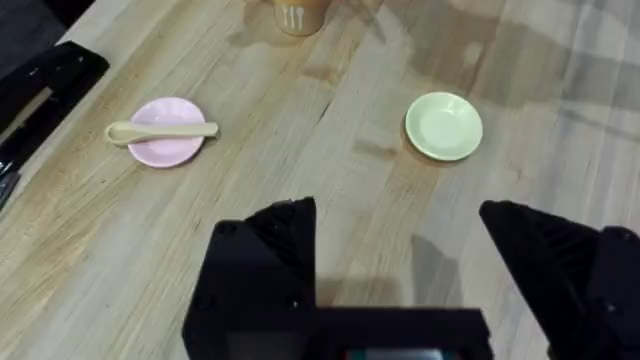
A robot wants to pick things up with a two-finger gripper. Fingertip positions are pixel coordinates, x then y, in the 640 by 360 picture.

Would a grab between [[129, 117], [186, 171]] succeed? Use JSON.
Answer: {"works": true}

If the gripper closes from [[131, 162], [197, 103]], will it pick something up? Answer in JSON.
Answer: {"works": true}

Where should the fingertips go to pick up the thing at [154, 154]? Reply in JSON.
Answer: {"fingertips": [[129, 159], [204, 109]]}

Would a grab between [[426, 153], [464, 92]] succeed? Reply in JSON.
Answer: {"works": false, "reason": "finger_hits_object"}

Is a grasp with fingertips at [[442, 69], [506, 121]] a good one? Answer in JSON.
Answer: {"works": false, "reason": "misses"}

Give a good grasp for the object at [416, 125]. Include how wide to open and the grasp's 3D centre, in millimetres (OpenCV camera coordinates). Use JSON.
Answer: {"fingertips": [[404, 107], [479, 152]], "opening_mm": 90, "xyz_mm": [131, -57, 384]}

